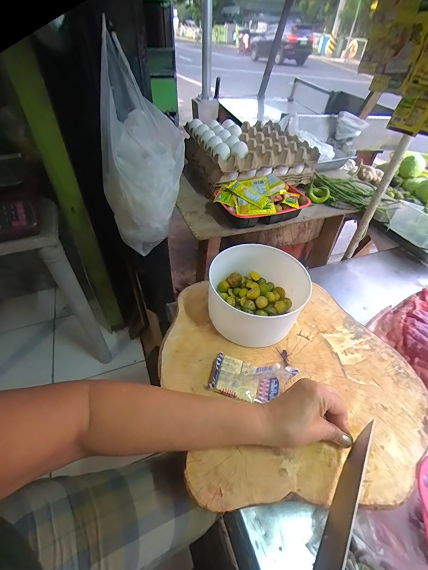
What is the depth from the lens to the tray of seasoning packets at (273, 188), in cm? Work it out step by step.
Opposite edges: (223, 211), (307, 196)
Physical size across the view ≈ 20.3 cm
Size in pixels = √((307 − 223)² + (211 − 196)²) = 85 px
Focal length ≈ 270 px
Distance from the camera = focal length × physical size ÷ size in pixels = 270 × 20.3 ÷ 85 = 64.5 cm
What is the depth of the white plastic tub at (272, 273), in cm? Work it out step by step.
Opposite edges: (259, 244), (259, 347)
Physical size across the view ≈ 18.4 cm
Size in pixels = 347 − 244 = 103 px
Distance from the camera = focal length × physical size ÷ size in pixels = 270 × 18.4 ÷ 103 = 48.2 cm
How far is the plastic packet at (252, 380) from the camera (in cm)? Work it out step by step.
Opposite edges: (213, 361), (295, 376)
Physical size across the view ≈ 12.3 cm
Size in pixels = √((295 − 213)² + (376 − 361)²) = 83 px
Distance from the camera = focal length × physical size ÷ size in pixels = 270 × 12.3 ÷ 83 = 40.0 cm
